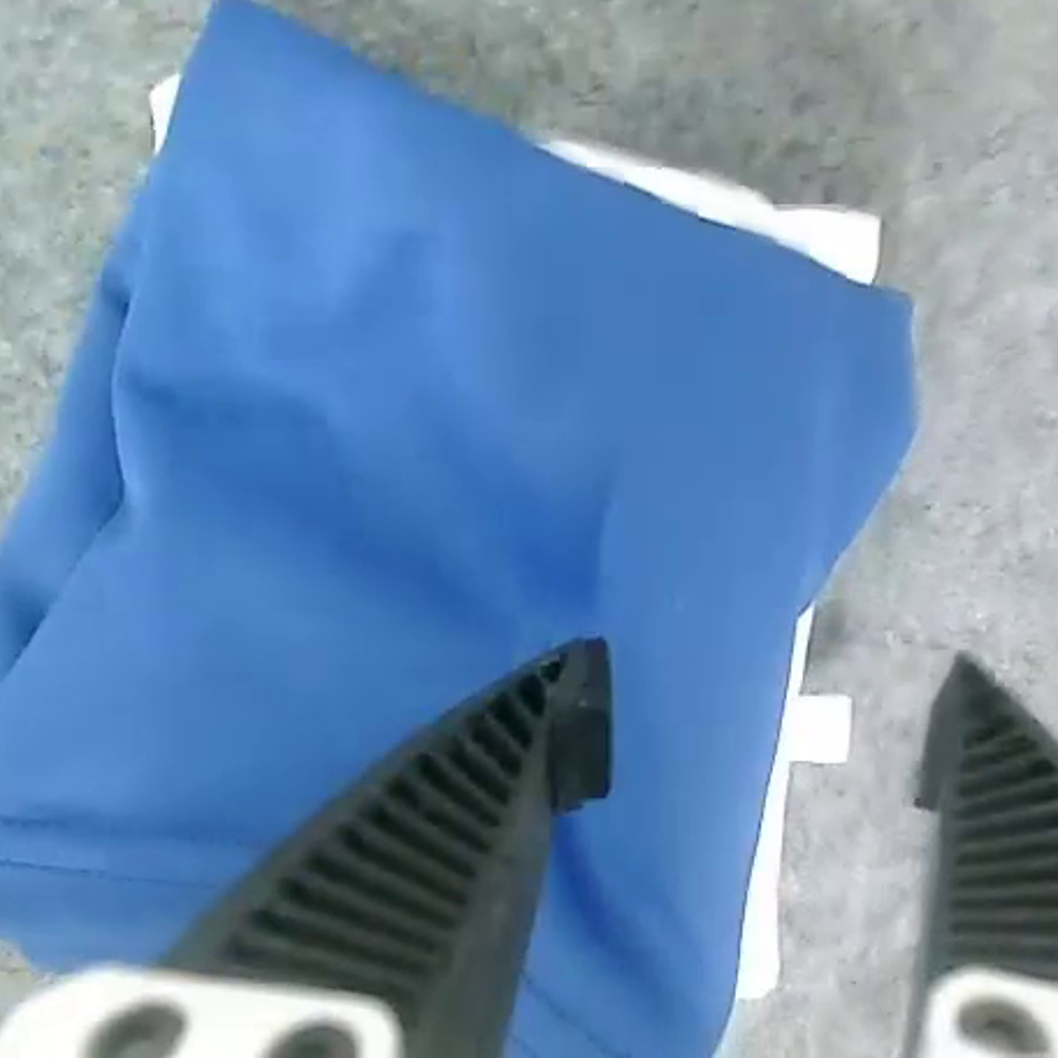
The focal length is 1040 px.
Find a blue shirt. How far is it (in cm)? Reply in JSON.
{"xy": [432, 479], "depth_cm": 20.3}
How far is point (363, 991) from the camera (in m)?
0.080
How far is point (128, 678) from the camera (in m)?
0.191
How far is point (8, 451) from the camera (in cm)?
21.0
